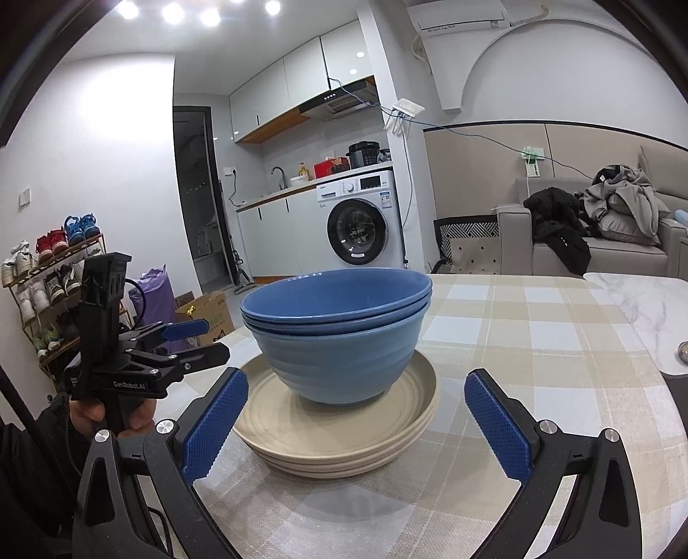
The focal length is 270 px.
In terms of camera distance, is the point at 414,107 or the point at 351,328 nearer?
the point at 351,328

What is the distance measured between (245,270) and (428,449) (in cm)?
307.7

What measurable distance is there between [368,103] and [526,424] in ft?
8.445

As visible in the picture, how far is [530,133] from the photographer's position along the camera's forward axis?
57.17 inches

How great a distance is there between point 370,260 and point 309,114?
1.605 meters

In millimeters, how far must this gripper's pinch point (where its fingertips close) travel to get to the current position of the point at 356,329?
38

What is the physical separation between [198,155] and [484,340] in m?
3.455

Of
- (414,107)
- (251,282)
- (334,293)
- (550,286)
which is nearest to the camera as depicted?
(334,293)

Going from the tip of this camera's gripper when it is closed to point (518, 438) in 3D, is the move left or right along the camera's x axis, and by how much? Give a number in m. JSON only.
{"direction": "right", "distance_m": 0.051}

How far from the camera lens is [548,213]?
1137mm

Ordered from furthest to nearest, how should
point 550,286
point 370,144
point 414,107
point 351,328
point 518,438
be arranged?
point 370,144, point 414,107, point 550,286, point 351,328, point 518,438

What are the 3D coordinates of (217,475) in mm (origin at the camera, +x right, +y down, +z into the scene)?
(-125, 161, 173)

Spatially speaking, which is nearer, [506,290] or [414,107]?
[506,290]

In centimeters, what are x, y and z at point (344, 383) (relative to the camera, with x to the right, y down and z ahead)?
(-0.8, 6.4, 18.8)

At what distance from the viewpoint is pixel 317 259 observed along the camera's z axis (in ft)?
7.625

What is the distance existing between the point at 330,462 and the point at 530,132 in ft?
7.860

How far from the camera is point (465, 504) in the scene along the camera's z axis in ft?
0.424

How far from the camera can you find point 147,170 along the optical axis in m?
1.245

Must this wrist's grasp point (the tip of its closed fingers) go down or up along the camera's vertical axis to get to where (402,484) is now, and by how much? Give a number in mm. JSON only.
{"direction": "down", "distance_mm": 104}

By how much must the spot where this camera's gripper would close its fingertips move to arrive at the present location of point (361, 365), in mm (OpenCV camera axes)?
(3, 11, 50)

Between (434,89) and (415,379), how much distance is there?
2.451 meters

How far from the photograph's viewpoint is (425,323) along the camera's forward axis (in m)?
0.408

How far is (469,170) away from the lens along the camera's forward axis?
6.101 feet

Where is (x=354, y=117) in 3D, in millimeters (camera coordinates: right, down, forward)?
(-18, -1750, 2138)

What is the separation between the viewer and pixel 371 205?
1762 mm

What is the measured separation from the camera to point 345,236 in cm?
204.6

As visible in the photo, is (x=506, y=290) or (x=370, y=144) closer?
(x=506, y=290)
